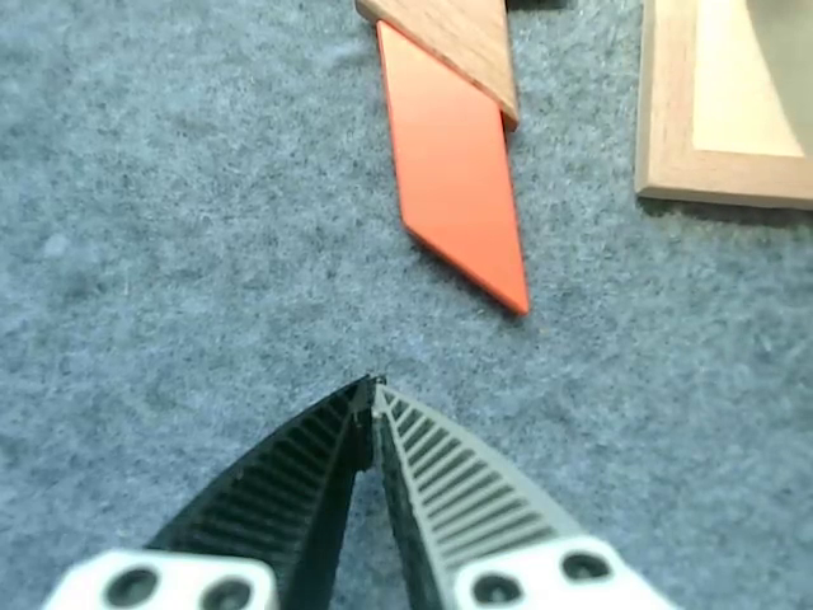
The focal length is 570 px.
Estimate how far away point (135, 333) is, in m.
0.135
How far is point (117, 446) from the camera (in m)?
0.133
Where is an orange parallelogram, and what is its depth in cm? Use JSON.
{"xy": [452, 170], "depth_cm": 12.8}
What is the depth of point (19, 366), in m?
0.134
